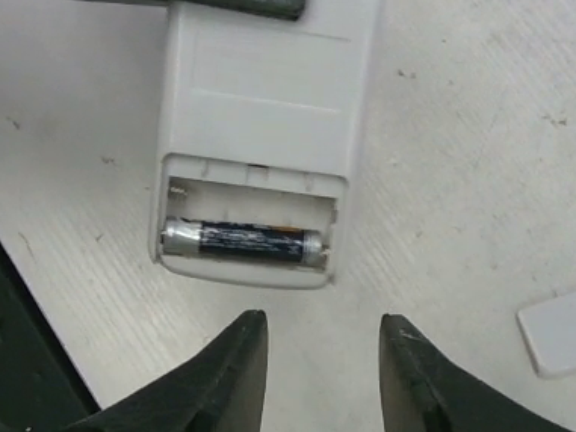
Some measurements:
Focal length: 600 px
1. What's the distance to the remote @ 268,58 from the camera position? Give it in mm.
151 millimeters
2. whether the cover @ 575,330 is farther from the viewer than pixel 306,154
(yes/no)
yes
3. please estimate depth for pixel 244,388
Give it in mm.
113 millimeters
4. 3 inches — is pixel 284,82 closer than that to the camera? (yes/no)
no
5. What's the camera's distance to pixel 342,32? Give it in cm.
15.0 centimeters
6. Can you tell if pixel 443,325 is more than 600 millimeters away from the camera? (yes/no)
no
